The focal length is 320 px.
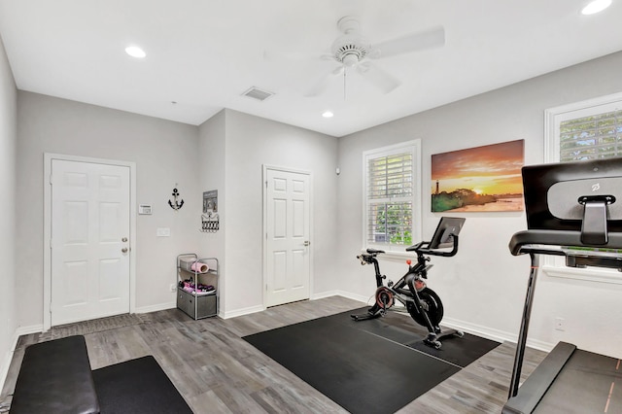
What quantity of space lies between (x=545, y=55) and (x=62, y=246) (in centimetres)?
557

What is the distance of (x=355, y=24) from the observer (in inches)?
92.8

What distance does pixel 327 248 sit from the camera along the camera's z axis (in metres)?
5.43

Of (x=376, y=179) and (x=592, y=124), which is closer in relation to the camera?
(x=592, y=124)

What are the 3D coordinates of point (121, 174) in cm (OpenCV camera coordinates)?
(-257, -44, 433)

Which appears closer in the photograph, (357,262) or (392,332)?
(392,332)

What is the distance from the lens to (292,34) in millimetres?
2553

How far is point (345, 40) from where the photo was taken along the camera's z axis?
224cm

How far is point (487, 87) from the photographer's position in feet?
11.7

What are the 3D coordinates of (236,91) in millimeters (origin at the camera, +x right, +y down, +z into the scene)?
(-864, -1339, 3703)

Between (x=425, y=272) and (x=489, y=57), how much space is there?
7.31ft

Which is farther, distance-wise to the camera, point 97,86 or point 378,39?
point 97,86

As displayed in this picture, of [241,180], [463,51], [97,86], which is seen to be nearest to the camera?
[463,51]

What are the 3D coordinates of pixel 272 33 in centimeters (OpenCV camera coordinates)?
(-31, -139, 255)

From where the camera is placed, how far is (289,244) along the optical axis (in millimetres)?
4910

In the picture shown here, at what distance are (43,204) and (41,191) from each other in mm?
151

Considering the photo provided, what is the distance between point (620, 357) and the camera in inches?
108

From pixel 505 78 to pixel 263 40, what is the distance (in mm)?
2512

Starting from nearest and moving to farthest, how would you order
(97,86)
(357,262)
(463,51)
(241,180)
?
(463,51)
(97,86)
(241,180)
(357,262)

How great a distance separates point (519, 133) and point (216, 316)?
425 centimetres

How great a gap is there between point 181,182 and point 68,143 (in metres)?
1.42

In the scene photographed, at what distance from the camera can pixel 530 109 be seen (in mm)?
3328

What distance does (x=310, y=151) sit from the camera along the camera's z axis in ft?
17.2
